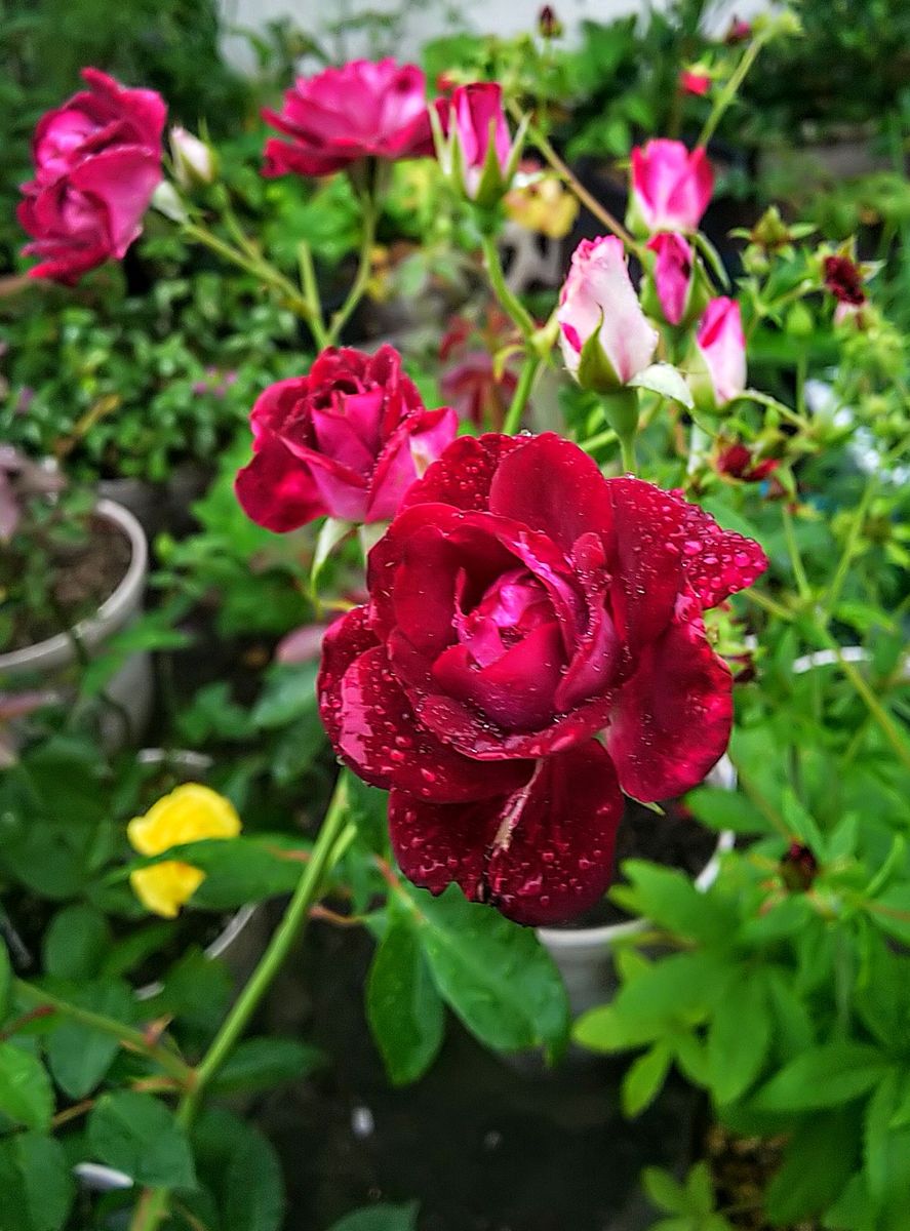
Input: What's the length of the vector from the magenta rose located at (x=529, y=666) to the curled red petal located at (x=520, y=838)?
Output: 4 cm
Input: What's nearer the camera in this picture, the small pink flower located at (x=92, y=177) or the magenta rose located at (x=529, y=666)?
(A) the small pink flower
(B) the magenta rose
Output: (B) the magenta rose
Input: Give me the longest visible dimension of the small pink flower located at (x=92, y=177).
(A) 22 cm
(B) 6 cm
(C) 11 cm
Output: (B) 6 cm
Input: To grasp the magenta rose located at (x=529, y=666), what opening width is needed?
(A) 5 cm
(B) 2 cm
(C) 18 cm
(D) 9 cm
Output: (D) 9 cm
Input: What's the camera's distance to the pink rose located at (x=340, y=442)?
(A) 160 cm
(B) 75 cm
(C) 35 cm
(D) 16 cm
Output: (C) 35 cm
